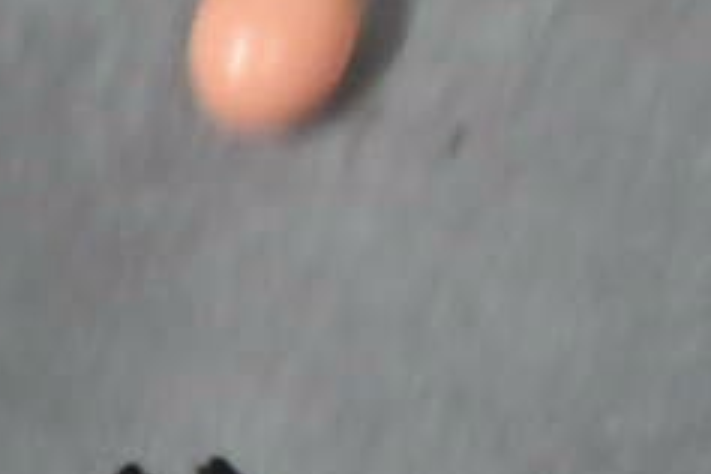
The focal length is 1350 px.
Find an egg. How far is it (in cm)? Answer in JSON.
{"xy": [280, 10], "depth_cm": 35.1}
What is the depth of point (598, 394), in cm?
31.4
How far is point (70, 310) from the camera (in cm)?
37.0
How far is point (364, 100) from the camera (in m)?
0.369
